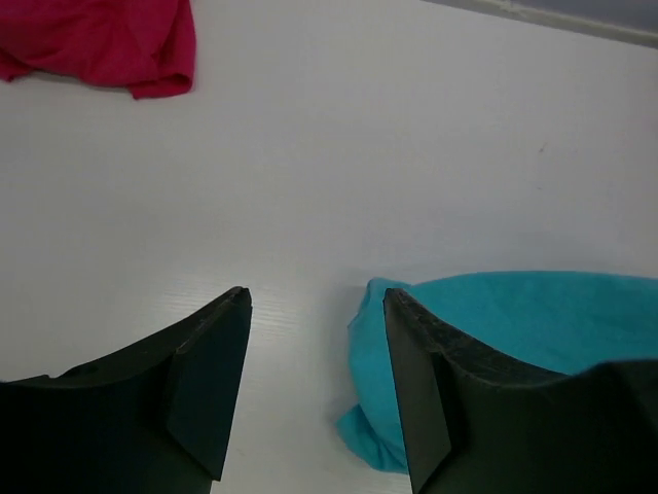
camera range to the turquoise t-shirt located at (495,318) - 38.3 centimeters
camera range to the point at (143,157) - 43.2 centimeters
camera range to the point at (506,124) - 48.8 centimeters
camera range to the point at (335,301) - 41.0 centimeters
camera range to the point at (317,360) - 39.3 centimeters
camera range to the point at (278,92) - 46.9 centimeters
